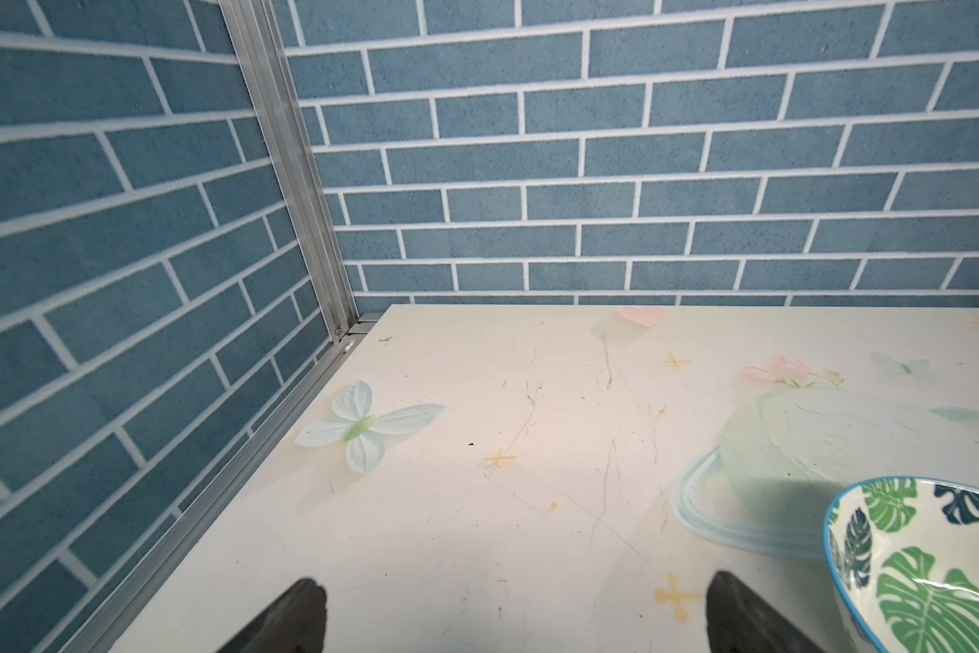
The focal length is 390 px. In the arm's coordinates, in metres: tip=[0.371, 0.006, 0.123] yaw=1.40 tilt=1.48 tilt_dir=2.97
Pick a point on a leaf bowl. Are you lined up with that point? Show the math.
Leaf bowl: pixel (962, 582)
Going straight down, the gripper lands: below the picture
Offset right in the picture ≈ 0.218 m
Offset up in the picture ≈ 0.054 m
Picture right, in the arm's axes = (cos(yaw), sin(yaw)) = (cos(1.40), sin(1.40)) = (0.170, 0.985)
Picture up, in the arm's axes = (-sin(yaw), cos(yaw)) = (-0.985, 0.170)
Move = offset right · picture right + offset up · picture up = 0.218 · (0.170, 0.985) + 0.054 · (-0.985, 0.170) = (-0.016, 0.224) m
Target = tip + move = (0.371, 0.006) + (-0.016, 0.224) = (0.355, 0.230) m
Distance to move = √((-0.016)² + 0.224²) = 0.225 m
Lined up (within 0.02 m)? 0.225 ≥ 0.02, so no
